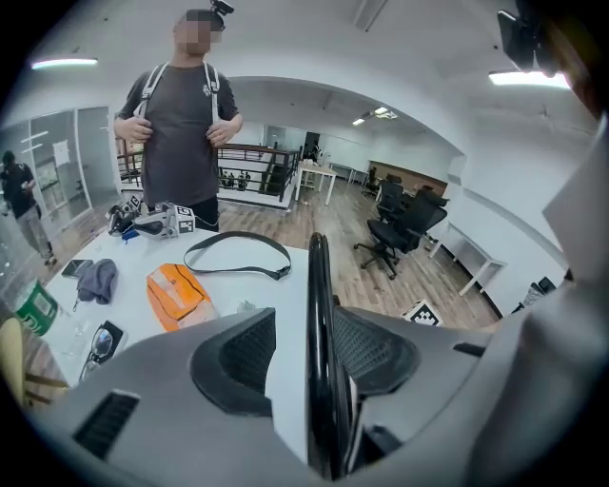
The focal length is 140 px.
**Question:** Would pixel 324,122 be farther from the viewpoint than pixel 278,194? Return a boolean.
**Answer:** true

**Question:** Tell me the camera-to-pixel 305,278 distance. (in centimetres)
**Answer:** ~39 cm

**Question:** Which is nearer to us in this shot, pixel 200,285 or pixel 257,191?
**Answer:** pixel 200,285

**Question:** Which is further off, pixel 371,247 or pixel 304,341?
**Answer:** pixel 371,247

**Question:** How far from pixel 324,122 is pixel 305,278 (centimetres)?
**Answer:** ~703 cm

